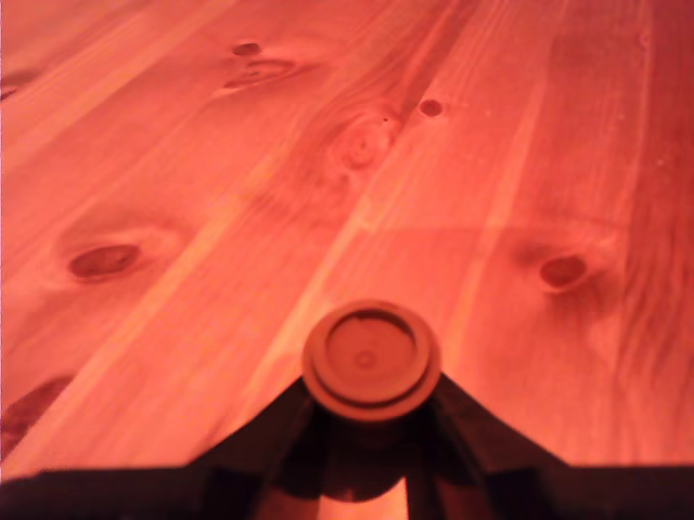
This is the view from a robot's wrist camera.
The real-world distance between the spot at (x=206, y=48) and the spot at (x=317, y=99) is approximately 81 millimeters.
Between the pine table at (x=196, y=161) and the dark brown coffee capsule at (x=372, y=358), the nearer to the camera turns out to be the dark brown coffee capsule.
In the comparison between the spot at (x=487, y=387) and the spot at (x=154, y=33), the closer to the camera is the spot at (x=487, y=387).
